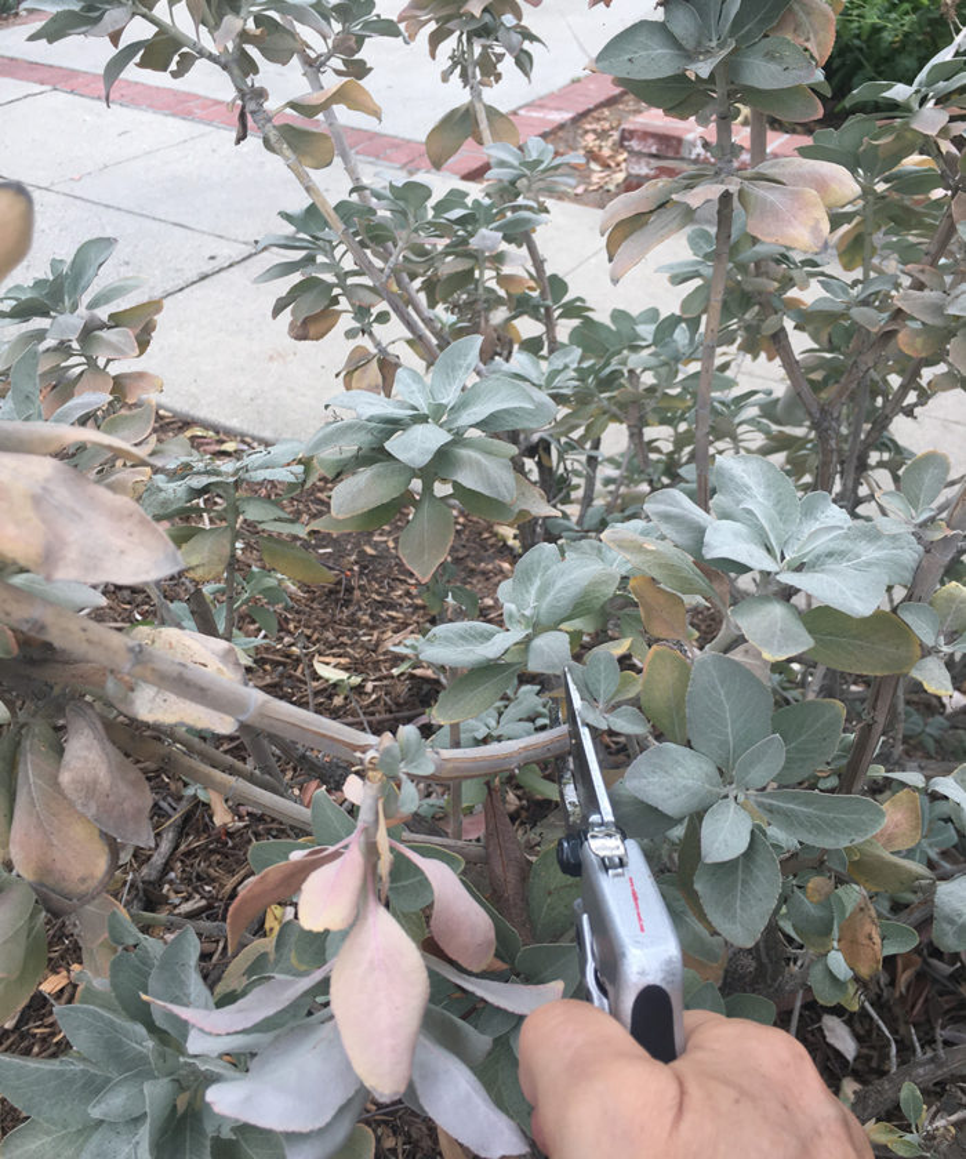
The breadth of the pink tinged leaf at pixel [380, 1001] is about 27 mm.
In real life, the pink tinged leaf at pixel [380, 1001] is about 59 mm long.
